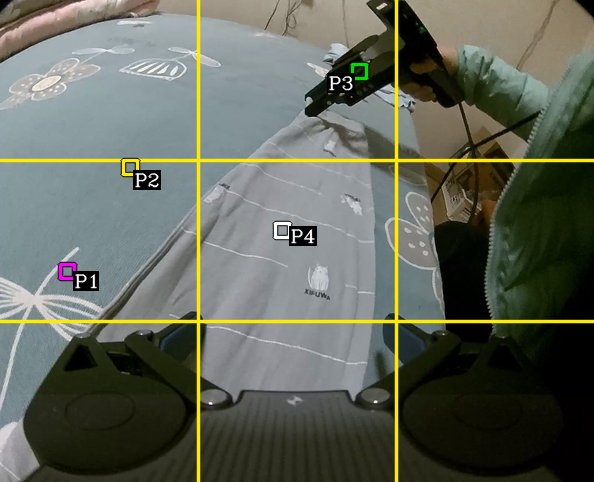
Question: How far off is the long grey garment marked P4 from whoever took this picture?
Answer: 8.2 inches

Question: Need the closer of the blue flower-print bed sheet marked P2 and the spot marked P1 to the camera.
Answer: the spot marked P1

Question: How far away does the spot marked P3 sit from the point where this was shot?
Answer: 10.7 inches

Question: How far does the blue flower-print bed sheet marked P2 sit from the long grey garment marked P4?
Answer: 5.4 inches

